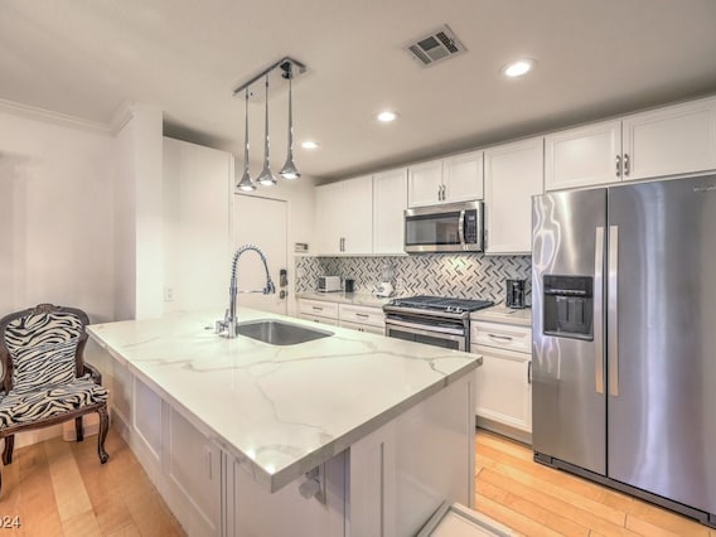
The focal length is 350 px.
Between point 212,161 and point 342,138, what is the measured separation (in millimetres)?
1097

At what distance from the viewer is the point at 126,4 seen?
1.39m

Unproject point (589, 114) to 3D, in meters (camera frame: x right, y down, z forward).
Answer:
(1.60, -1.07, 2.46)

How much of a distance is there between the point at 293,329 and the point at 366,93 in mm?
1538

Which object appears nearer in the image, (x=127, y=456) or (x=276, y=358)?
(x=276, y=358)

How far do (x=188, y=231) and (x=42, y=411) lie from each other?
1429 mm

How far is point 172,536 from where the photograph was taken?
1.66 m

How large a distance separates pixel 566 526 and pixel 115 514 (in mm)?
2311

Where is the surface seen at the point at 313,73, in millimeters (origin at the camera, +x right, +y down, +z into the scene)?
(-249, -1068, 1917)

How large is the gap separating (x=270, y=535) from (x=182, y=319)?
4.90 feet

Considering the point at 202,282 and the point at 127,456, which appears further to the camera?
the point at 202,282

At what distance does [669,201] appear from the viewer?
185 cm

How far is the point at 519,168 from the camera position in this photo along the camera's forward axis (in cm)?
274

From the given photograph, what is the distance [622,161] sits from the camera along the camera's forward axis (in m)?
2.30

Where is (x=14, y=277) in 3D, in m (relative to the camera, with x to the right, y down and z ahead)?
(-2.38, 0.06, 2.38)

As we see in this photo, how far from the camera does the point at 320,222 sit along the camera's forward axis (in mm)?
4284

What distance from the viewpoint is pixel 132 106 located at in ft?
7.41

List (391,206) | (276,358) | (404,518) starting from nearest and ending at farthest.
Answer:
(404,518) < (276,358) < (391,206)

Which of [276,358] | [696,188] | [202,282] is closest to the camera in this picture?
[276,358]

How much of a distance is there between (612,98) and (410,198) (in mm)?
1652

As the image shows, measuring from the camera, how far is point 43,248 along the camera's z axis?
8.16ft

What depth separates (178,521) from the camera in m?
1.74

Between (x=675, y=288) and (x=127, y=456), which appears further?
(x=127, y=456)
